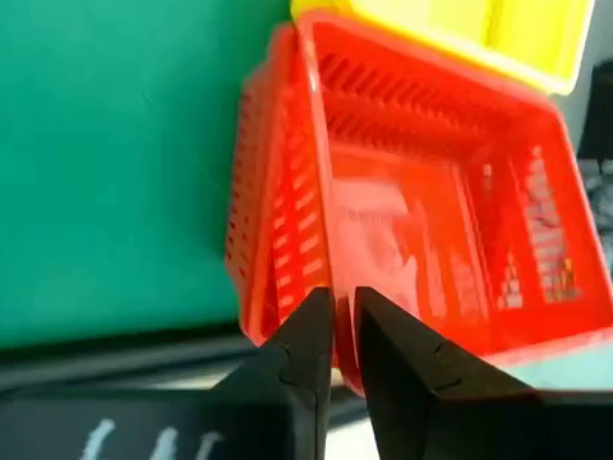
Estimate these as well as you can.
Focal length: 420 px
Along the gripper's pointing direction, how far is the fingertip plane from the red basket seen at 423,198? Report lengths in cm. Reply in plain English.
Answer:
Along the gripper's pointing direction, the red basket seen at 423,198 lies ahead of the fingertips by 11.4 cm.
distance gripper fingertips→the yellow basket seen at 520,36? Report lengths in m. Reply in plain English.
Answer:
Right now, the yellow basket seen at 520,36 is 0.203 m from the gripper tips.
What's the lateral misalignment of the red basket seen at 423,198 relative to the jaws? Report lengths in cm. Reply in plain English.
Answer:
The lateral shift required before the jaws line up with the red basket seen at 423,198 is 5.3 cm to the right.
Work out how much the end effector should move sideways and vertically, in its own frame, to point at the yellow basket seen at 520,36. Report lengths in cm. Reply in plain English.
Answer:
To line the gripper up with the yellow basket seen at 520,36 in its own frame, it should move 10.9 cm to the right and 7.7 cm up.
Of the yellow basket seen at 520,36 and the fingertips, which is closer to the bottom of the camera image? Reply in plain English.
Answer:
The fingertips are closer to the bottom edge than the yellow basket seen at 520,36.
